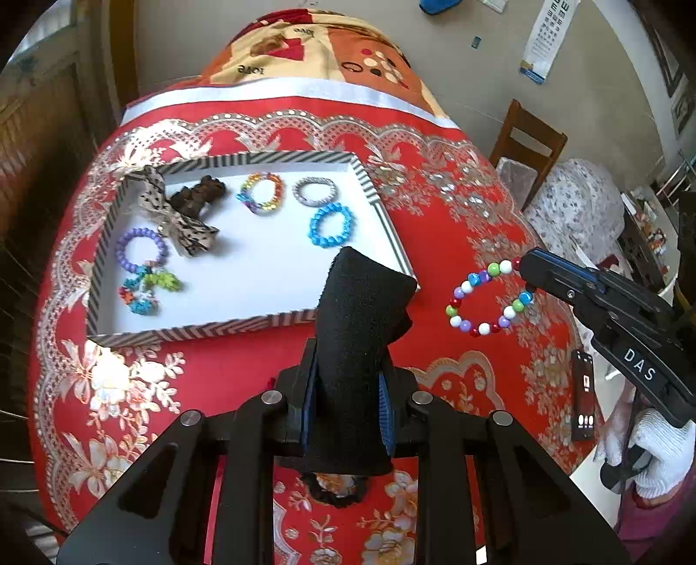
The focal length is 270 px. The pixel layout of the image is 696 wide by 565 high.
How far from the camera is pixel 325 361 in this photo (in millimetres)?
97

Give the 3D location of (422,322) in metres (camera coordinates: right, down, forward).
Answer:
(0.086, 0.041, 0.287)

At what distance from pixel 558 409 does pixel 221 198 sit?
55.7 cm

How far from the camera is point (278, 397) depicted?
0.080 metres

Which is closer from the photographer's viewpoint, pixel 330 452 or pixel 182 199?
pixel 330 452

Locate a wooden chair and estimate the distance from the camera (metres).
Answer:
(529,144), 0.818 metres

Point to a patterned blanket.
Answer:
(313, 48)

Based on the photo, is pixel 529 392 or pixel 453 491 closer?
pixel 453 491

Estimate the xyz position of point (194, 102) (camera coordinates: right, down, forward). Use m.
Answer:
(-0.260, -0.315, 0.330)

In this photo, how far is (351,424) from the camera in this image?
96 mm

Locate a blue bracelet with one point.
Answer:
(331, 225)

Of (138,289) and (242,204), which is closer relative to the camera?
(138,289)

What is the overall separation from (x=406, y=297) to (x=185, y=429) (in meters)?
0.106

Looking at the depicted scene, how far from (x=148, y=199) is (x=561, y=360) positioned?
63.2 centimetres

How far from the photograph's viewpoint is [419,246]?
0.342 meters

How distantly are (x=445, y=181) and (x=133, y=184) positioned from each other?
508 mm

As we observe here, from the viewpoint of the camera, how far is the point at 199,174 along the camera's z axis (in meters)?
0.299

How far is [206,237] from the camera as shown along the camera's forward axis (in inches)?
9.85

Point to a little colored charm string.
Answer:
(148, 289)

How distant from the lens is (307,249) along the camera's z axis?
29.5 centimetres

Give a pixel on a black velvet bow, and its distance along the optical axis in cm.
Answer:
(357,343), 10.2 cm

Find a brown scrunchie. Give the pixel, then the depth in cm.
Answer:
(198, 198), 26.8 cm

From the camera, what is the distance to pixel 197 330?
0.198 m
